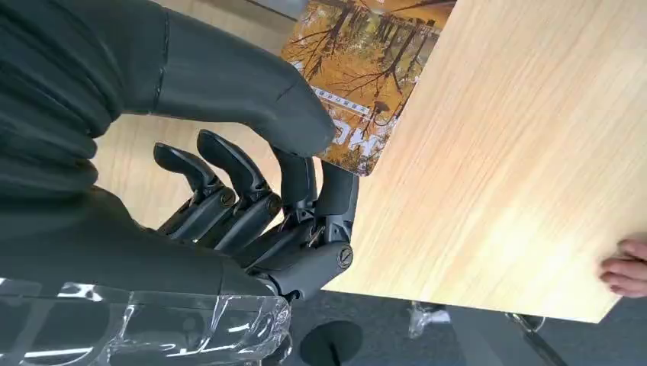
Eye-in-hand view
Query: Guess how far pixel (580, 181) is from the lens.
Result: About 280 mm.
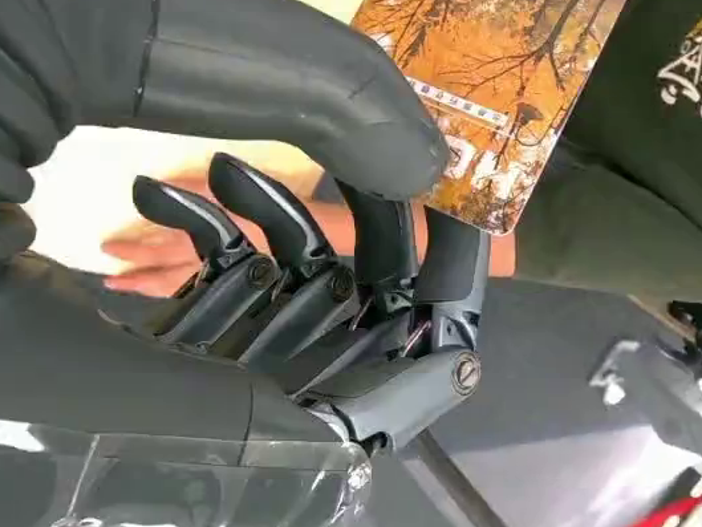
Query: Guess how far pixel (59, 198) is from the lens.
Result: About 463 mm.
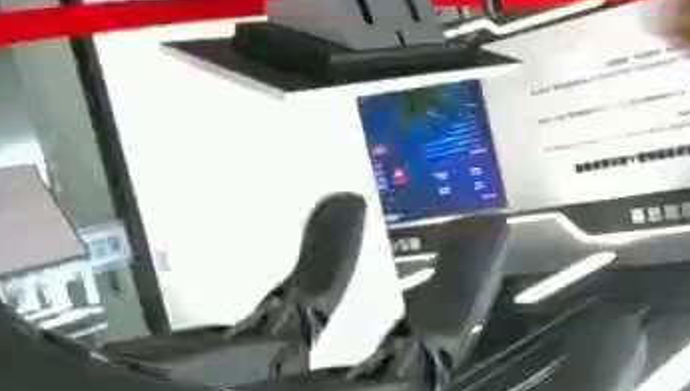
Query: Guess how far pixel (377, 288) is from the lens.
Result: About 3785 mm.
